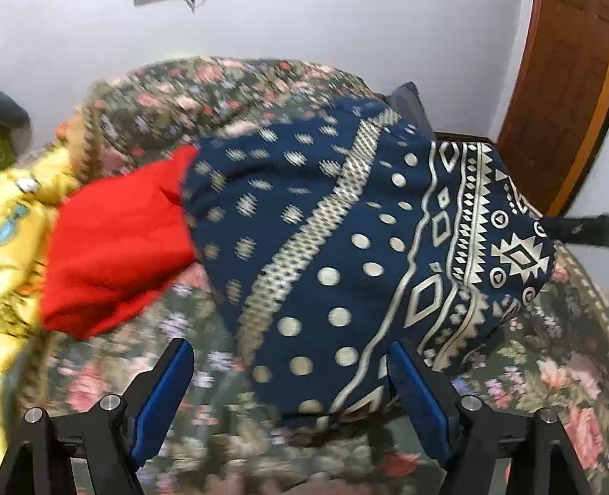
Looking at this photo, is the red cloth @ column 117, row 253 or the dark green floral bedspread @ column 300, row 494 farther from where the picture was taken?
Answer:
The red cloth
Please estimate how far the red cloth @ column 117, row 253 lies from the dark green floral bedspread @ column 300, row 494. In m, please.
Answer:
Around 0.250 m
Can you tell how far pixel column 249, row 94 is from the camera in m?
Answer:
Around 0.535 m
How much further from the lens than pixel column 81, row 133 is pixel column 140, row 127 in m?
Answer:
Around 0.065 m
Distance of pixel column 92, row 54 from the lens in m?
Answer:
Around 0.850 m
